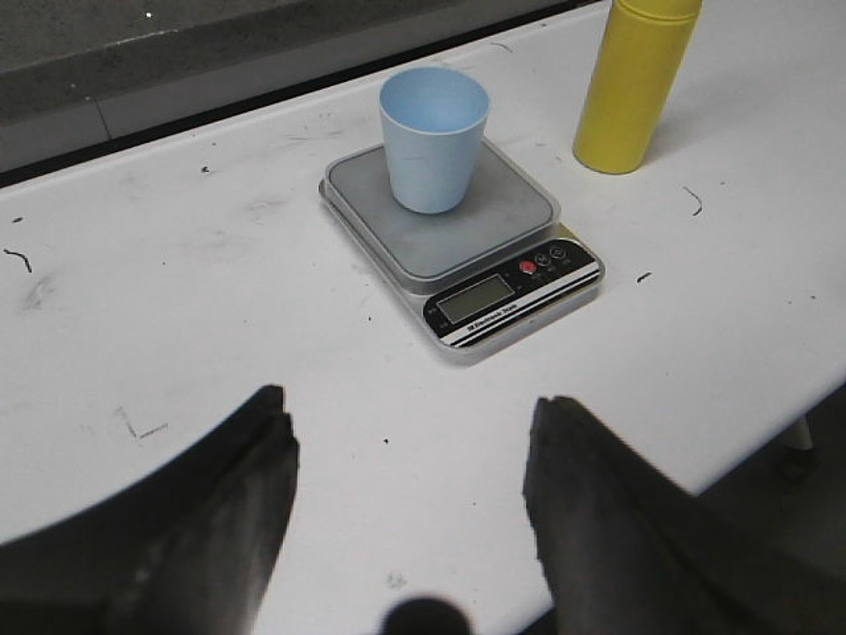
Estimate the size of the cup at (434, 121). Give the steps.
True size ≈ 10.0 cm
Endpoints: (434, 68), (434, 213)
Size in the image = 213 - 68 = 145 px
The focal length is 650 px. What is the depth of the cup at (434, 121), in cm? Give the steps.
Distance = focal length · true size / size in the image = 650 · 10.0 / 145 = 44.8 cm
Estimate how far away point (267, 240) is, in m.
0.507
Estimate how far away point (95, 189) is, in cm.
53.5
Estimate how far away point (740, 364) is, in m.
0.449
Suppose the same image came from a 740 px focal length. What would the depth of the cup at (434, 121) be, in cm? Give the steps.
Distance = focal length · true size / size in the image = 740 · 10.0 / 145 = 51.0 cm
